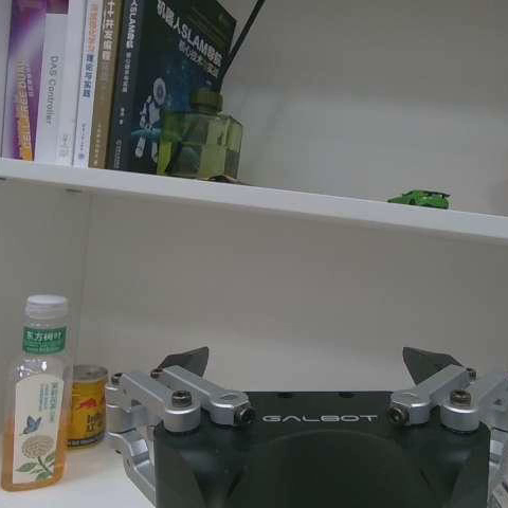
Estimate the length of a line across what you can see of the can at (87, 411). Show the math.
True span ≈ 10.1 cm
Edge pixels: (84, 445), (92, 365)
Span in pixels = sqrt((92 - 84)^2 + (445 - 365)^2) = 80 px
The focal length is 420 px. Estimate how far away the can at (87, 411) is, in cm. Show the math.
Distance = focal length * true span / span in pixels = 420 * 10.1 / 80 = 53.0 cm
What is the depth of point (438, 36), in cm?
56.9
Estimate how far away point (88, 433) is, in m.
0.531
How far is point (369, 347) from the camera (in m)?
0.605
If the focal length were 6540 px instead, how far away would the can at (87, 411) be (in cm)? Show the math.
Distance = focal length * true span / span in pixels = 6540 * 10.1 / 80 = 825.7 cm
